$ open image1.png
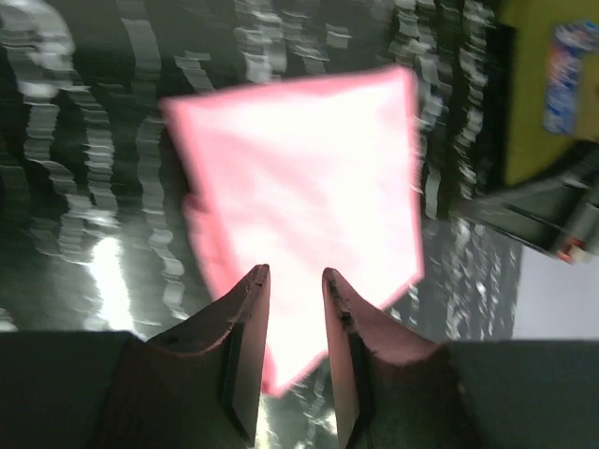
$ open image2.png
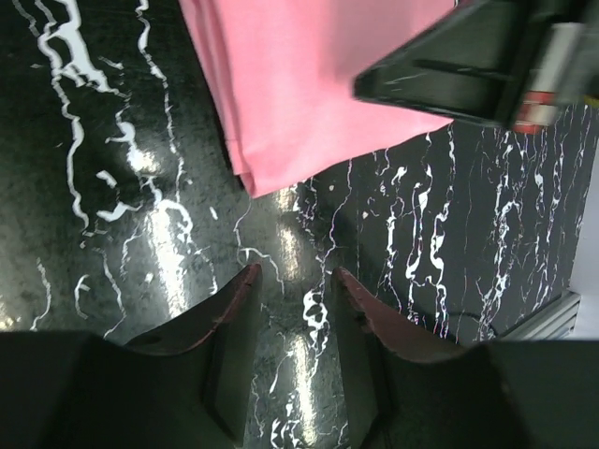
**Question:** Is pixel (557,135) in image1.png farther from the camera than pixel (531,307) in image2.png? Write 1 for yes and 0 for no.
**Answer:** 0

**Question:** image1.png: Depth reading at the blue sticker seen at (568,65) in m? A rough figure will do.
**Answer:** About 0.42 m

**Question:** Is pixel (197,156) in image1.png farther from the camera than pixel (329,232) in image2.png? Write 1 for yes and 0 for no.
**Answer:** 0

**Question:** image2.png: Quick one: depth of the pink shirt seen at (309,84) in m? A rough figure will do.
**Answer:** About 0.23 m

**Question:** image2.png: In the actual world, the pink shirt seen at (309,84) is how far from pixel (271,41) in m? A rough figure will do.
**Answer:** About 0.03 m

